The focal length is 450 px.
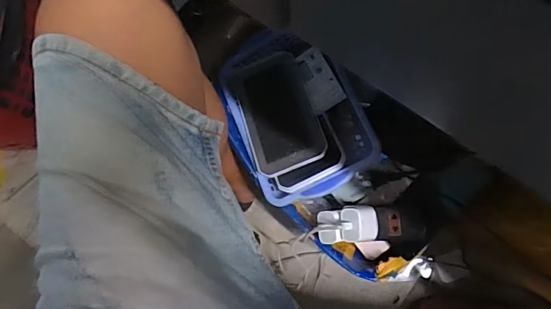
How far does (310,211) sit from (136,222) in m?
0.34

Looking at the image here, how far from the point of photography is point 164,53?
36.1cm

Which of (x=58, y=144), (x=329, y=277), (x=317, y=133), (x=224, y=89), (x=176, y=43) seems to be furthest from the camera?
(x=329, y=277)

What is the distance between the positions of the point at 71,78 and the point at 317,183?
32.2cm

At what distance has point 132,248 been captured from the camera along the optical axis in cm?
32.3

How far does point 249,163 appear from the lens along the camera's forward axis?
0.59 meters

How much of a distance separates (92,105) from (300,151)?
301 mm

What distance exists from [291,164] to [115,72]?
0.29 metres

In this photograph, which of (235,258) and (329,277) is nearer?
(235,258)

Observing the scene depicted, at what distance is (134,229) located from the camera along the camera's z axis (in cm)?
32.4

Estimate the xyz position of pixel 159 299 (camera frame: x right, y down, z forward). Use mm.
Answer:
(-83, 104, 321)

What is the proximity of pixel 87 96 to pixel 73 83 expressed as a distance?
15mm

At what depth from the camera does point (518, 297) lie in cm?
77.7

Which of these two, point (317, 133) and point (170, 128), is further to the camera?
point (317, 133)

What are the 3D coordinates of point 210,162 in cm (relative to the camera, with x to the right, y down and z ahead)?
(-5.5, 0.7, 37.5)

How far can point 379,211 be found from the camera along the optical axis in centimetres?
59.0

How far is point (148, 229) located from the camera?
327 millimetres

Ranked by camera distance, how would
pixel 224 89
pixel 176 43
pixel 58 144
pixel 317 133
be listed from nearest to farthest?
pixel 58 144 → pixel 176 43 → pixel 317 133 → pixel 224 89

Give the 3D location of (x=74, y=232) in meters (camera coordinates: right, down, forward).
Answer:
(-0.143, 0.055, 0.320)

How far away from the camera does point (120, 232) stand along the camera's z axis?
0.32m

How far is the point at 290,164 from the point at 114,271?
298 mm

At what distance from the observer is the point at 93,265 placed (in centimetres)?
31.6

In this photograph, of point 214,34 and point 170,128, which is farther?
point 214,34
